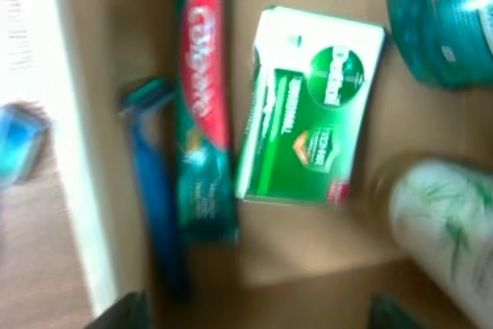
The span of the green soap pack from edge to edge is 5.1 cm.
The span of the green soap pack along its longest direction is 8.6 cm.
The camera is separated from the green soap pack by 18.8 cm.
